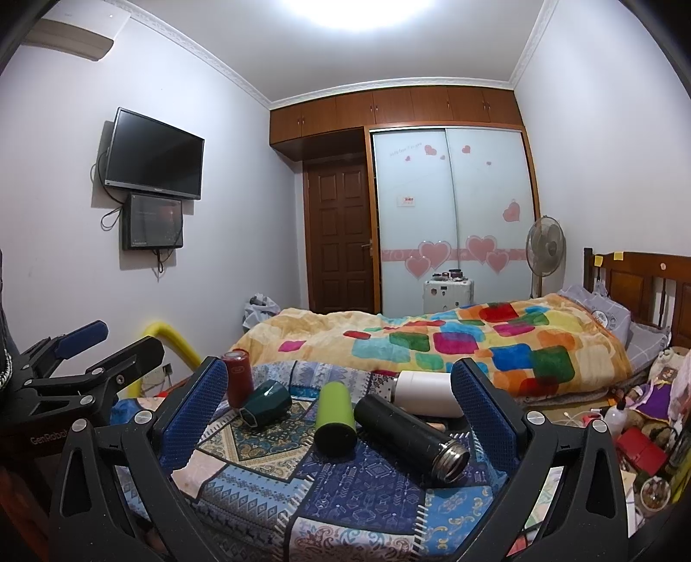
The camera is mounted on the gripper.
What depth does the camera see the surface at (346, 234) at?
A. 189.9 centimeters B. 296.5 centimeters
B. 296.5 centimeters
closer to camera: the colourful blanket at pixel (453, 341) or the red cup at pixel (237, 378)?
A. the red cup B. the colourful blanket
A. the red cup
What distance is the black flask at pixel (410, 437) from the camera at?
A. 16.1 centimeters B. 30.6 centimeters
B. 30.6 centimeters
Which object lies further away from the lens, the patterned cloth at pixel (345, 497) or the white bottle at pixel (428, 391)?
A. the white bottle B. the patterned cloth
A. the white bottle
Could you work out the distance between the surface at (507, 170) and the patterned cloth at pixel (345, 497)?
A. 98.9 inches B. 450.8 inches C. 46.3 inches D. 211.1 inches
A. 98.9 inches
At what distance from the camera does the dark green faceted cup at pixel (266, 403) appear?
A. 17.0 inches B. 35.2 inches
A. 17.0 inches
